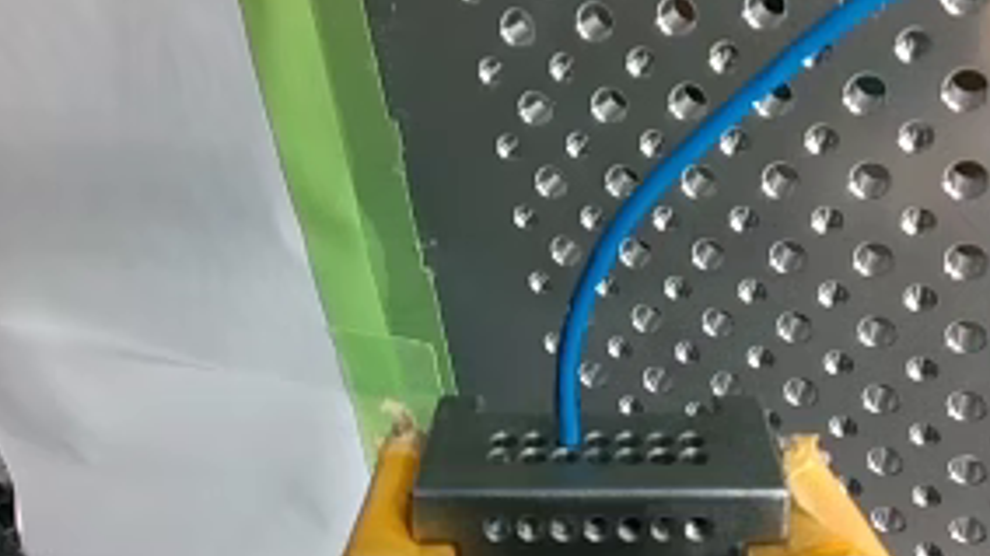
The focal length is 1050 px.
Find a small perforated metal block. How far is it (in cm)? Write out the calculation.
Pixel: (638, 508)
Edges: (414, 491), (785, 491)
Span in pixels = 785 - 414 = 371 px
Physical span ~ 3.7 cm
Distance from the camera = focal length * physical span / span in pixels = 1050 * 3.7 / 371 = 10.5 cm
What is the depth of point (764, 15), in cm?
22.9
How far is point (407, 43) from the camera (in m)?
0.266
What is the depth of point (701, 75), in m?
0.239
